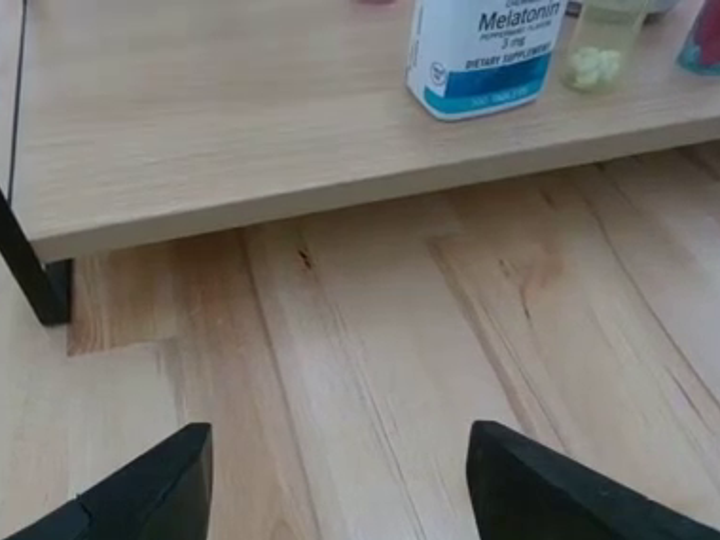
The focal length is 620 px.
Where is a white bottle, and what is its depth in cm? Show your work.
Pixel: (482, 40)
Edges: (410, 59), (548, 59)
Size in pixels = 548 - 410 = 138 px
Actual size ≈ 5.1 cm
Distance from the camera = focal length × actual size / size in pixels = 620 × 5.1 / 138 = 22.9 cm
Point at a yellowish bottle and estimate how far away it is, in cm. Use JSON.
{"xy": [584, 63], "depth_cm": 25.3}
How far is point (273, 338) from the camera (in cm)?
24.4
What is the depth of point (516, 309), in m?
0.248
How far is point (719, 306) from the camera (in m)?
0.245
